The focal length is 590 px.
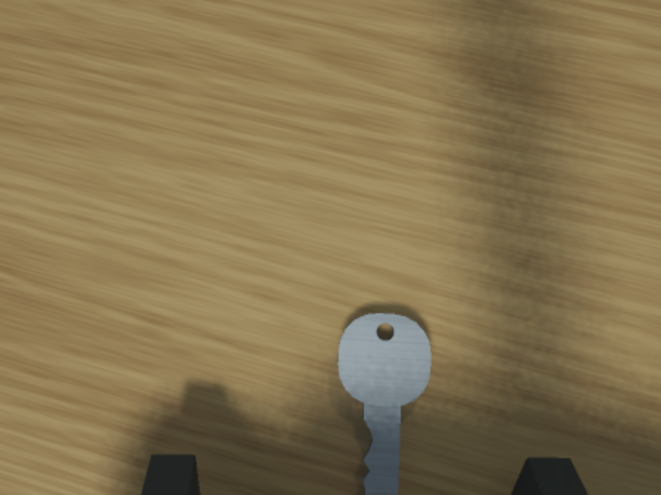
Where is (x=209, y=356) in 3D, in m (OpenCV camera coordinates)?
(-0.029, 0.026, 0.137)

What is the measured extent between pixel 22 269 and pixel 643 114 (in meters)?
0.152

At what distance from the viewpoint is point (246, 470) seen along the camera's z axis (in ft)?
0.441

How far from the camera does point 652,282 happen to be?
0.140 m

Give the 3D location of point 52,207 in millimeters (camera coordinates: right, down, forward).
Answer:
(-68, -10, 141)

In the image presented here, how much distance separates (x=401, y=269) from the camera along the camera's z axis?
0.458 ft

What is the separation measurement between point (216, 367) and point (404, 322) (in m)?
0.045

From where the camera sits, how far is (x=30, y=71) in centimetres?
14.4

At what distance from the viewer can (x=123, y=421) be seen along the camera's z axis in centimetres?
13.5

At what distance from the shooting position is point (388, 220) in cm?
14.1

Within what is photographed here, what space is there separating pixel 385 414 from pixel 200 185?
2.70 inches

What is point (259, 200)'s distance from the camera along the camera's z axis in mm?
141

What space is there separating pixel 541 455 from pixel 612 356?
27mm

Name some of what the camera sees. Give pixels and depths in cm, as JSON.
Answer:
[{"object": "key", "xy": [383, 393], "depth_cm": 13.3}]

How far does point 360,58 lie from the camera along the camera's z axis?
0.145 meters
